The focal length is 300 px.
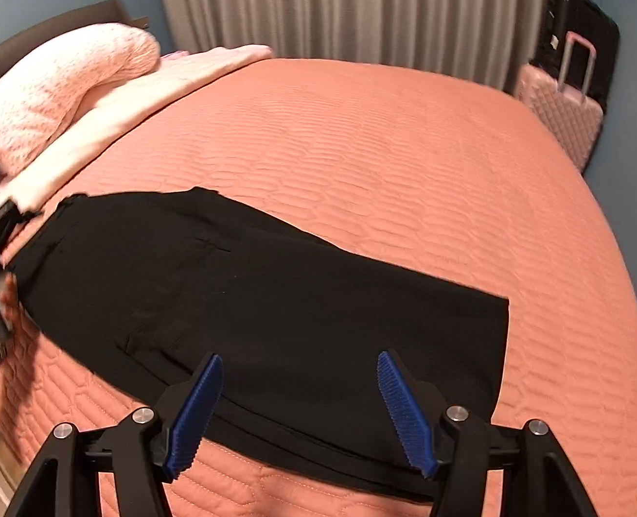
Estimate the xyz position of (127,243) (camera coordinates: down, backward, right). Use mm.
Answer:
(-22, -320, -235)

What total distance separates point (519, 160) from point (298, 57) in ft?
4.603

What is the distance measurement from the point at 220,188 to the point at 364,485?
0.384 meters

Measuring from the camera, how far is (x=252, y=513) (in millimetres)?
152

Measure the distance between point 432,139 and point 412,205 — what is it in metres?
0.224

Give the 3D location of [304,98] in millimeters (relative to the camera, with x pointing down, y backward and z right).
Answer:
(-382, -646, -28)

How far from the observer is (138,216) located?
13.72 inches

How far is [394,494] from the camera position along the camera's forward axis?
161mm

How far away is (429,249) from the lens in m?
0.317

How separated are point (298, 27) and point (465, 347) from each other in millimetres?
1702

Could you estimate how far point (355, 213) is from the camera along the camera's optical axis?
1.166 ft

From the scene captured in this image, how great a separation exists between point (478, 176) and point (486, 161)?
0.074 metres

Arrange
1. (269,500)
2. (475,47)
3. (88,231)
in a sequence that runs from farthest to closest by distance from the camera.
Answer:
(475,47), (88,231), (269,500)

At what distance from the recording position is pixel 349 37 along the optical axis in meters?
1.205

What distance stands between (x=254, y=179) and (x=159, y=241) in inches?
6.24

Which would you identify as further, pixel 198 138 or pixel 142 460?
pixel 198 138

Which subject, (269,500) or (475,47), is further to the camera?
(475,47)

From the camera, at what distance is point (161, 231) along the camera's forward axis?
1.086 feet

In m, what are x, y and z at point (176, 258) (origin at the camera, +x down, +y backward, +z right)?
(-0.001, -0.304, -0.155)

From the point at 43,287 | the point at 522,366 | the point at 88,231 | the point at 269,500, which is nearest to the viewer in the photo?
the point at 269,500

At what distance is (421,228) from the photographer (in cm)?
34.0

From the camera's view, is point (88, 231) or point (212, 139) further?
point (212, 139)

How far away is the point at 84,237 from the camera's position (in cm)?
32.9
